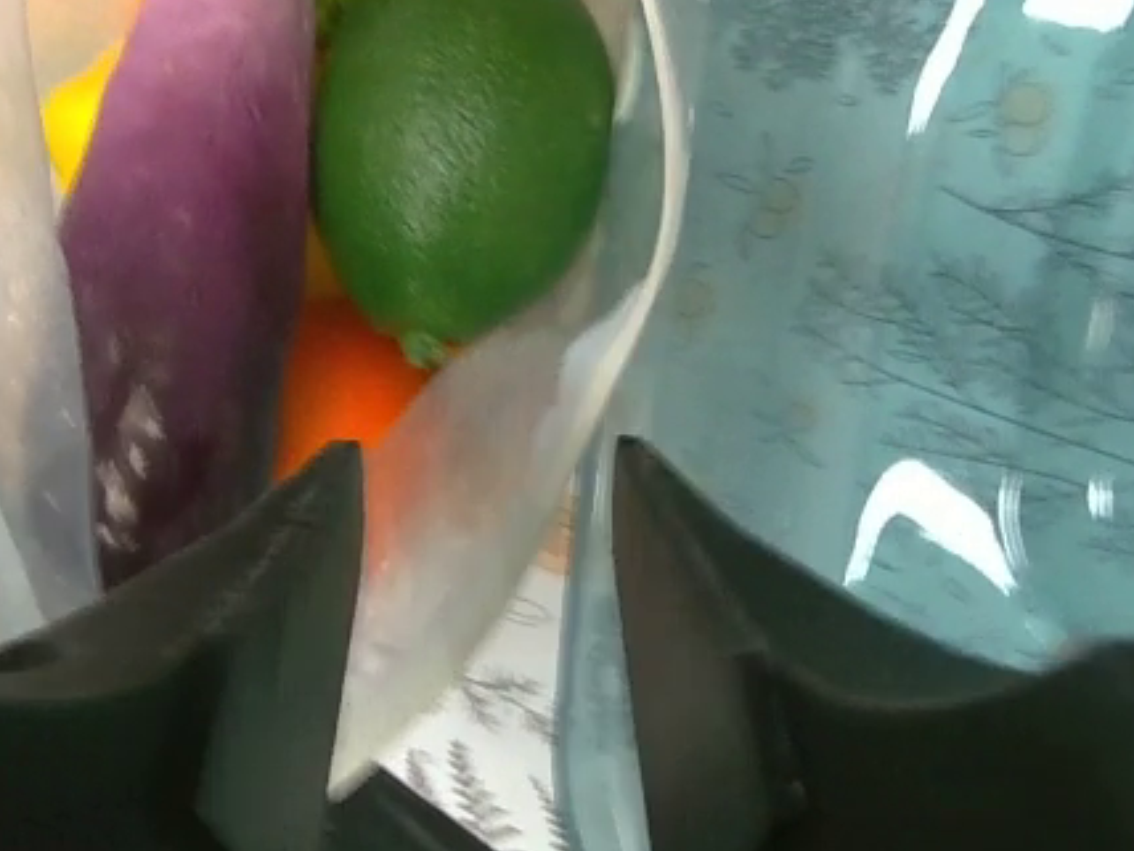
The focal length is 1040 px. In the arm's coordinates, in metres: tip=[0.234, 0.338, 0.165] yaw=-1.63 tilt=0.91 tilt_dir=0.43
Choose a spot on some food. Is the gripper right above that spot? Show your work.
Food: pixel (462, 128)
Where the gripper would land: (782, 356)
Gap right in the image ≈ -0.026 m
Gap up in the image ≈ 0.052 m
Image right, in the arm's axes = (cos(yaw), sin(yaw)) = (cos(-1.63), sin(-1.63)) = (-0.059, -0.998)
Image up, in the arm's axes = (-sin(yaw), cos(yaw)) = (0.998, -0.059)
Move = gap right · image right + gap up · image up = -0.026 · (-0.059, -0.998) + 0.052 · (0.998, -0.059) = (0.053, 0.023) m
Target = tip + move = (0.234, 0.338) + (0.053, 0.023) = (0.287, 0.361) m
Length of the move = √(0.053² + 0.023²) = 0.058 m
Lined up (within 0.02 m)? 0.058 ≥ 0.02, so no
